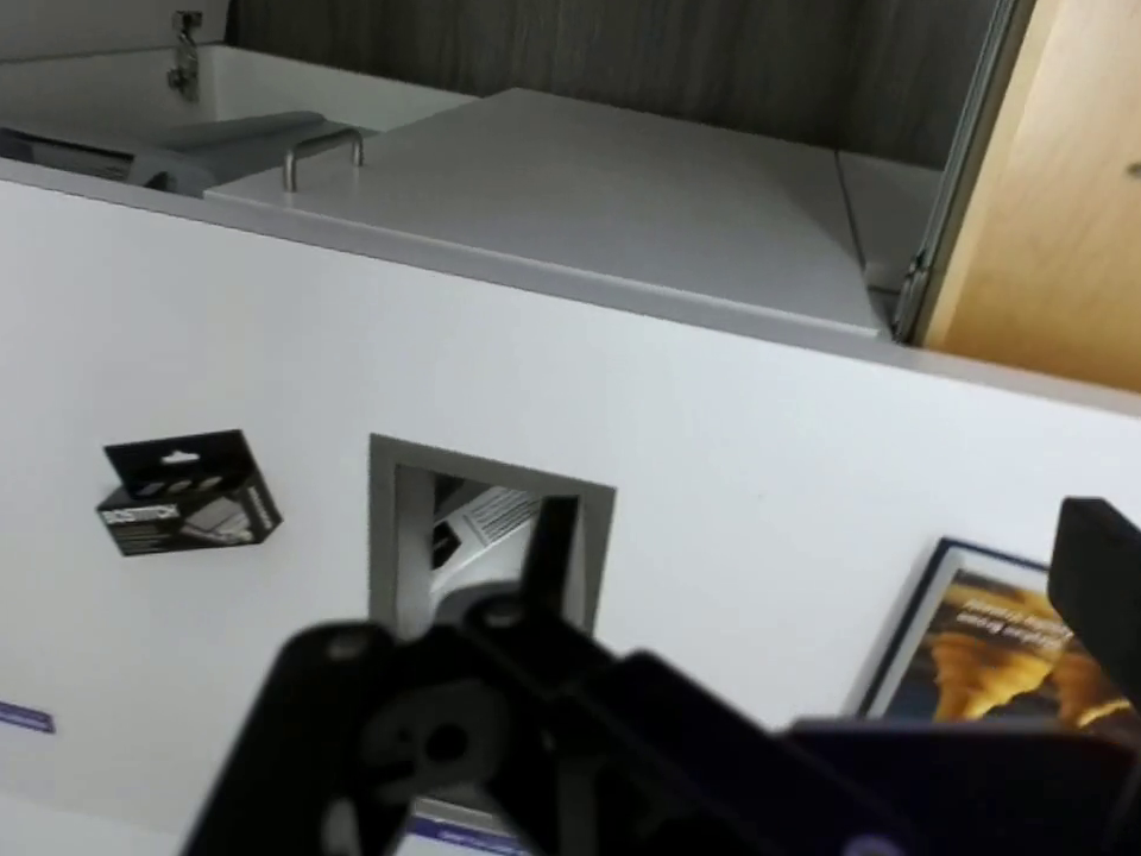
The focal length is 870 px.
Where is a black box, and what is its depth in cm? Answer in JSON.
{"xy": [193, 503], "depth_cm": 57.8}
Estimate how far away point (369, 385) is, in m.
0.543
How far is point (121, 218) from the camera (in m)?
0.515
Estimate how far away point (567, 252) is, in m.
0.575
